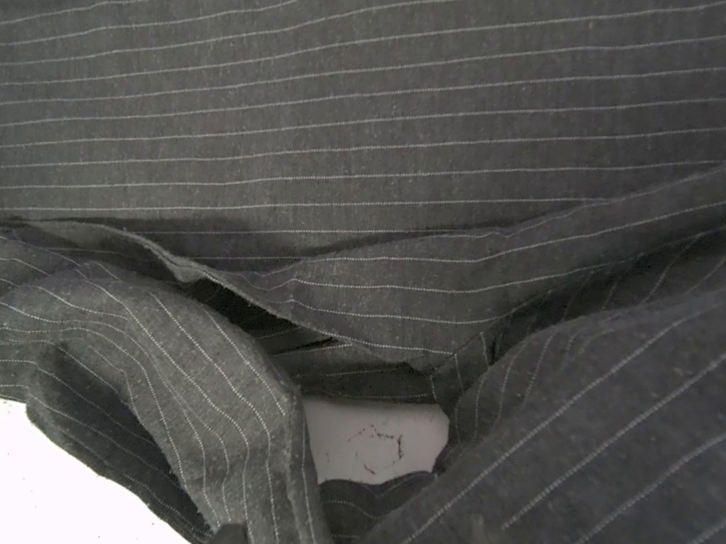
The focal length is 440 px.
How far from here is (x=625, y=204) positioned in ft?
0.56

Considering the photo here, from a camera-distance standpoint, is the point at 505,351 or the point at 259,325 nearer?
the point at 505,351

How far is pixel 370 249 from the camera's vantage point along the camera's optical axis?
0.20m

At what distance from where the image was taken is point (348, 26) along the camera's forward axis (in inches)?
8.47

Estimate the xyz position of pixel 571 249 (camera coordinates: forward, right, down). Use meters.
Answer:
(0.177, 0.083, -0.008)

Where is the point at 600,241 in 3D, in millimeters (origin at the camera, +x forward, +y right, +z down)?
(174, 93, -11)

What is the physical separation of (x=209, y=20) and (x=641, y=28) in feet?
0.66

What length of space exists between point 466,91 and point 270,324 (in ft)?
0.45

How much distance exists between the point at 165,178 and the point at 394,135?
0.12 metres

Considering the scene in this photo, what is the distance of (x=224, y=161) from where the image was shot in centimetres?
22.7

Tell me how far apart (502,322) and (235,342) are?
0.11 metres

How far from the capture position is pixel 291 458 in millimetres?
148

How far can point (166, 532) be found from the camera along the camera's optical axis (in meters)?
0.22

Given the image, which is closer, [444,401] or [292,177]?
[444,401]

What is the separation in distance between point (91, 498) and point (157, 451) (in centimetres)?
6.7

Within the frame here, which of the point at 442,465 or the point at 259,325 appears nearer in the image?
the point at 442,465

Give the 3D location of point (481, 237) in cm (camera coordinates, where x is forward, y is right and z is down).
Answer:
(19.2, 5.1, -1.4)

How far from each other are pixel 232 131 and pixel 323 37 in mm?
62

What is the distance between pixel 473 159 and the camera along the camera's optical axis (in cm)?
19.8

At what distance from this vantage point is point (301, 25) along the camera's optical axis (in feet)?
0.73

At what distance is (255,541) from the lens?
13.7 centimetres
